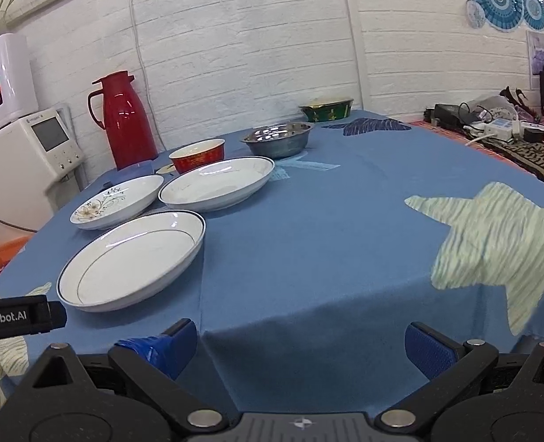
- Please estimate how far the surface at (97,130) lies from the surface at (254,293).
- It's about 97.7cm.
- Please estimate how far the surface at (56,58) lies from the surface at (414,101).
- It's about 126.0cm.
- Please estimate how far the surface at (402,167) lies from the surface at (428,285).
- It's about 26.5cm.
- Give the depth of the surface at (254,293) relative to the camera.
- 26.7cm, roughly.
